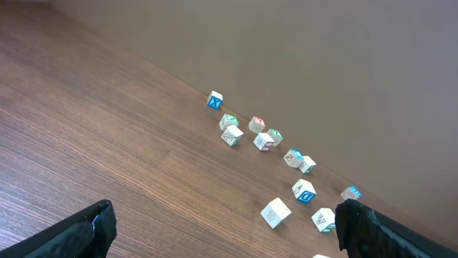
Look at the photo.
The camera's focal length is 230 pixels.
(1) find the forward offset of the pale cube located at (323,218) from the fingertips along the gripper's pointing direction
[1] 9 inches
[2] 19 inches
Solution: [1] 9 inches
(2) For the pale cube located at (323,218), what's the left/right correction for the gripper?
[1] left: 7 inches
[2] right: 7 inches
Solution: [2] right: 7 inches
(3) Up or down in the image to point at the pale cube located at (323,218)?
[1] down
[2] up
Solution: [1] down
